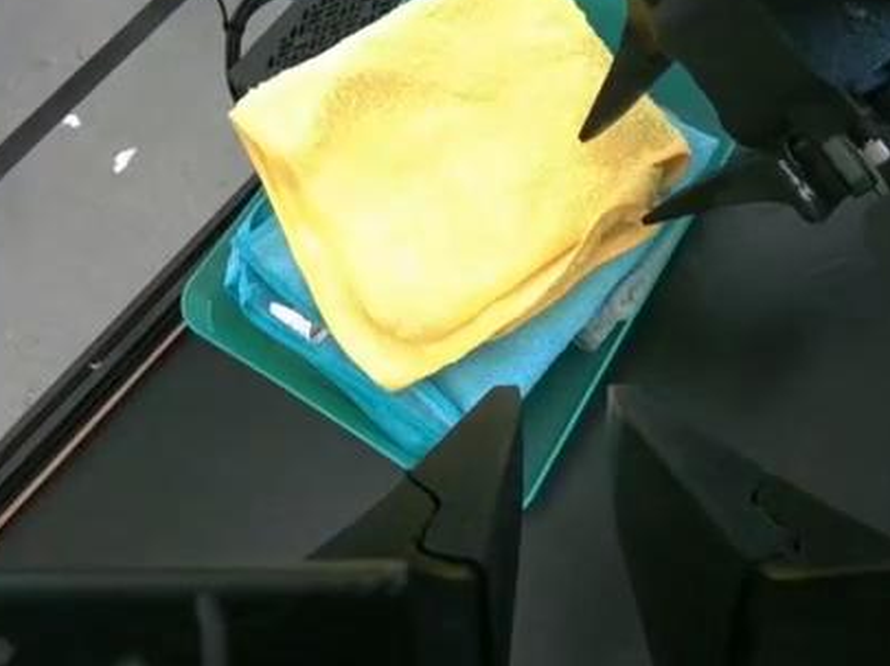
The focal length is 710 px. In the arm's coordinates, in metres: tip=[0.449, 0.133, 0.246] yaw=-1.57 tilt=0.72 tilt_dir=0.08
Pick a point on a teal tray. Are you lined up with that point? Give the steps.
Teal tray: at (560, 423)
Spot straight below the gripper: (564, 526)
Offset right in the picture ≈ 0.000 m
Offset up in the picture ≈ 0.047 m
Picture right, in the arm's axes = (cos(yaw), sin(yaw)) = (cos(-1.57), sin(-1.57)) = (0.001, -1.000)
Picture up, in the arm's axes = (-sin(yaw), cos(yaw)) = (1.000, 0.001)
Move = offset right × picture right + offset up × picture up = 0.000 × (0.001, -1.000) + 0.047 × (1.000, 0.001) = (0.047, 0.000) m
New position = tip + move = (0.449, 0.133) + (0.047, 0.000) = (0.496, 0.133) m
Distance to move = √(0.047² + 0.000²) = 0.047 m
Lined up (within 0.02 m)? 0.047 ≥ 0.02, so no
